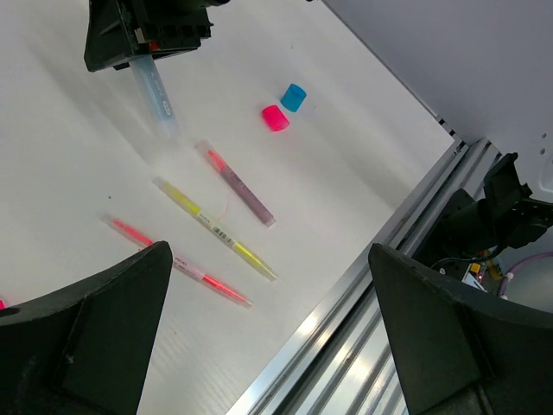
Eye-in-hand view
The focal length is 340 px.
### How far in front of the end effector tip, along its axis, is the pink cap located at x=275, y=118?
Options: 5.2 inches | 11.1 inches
11.1 inches

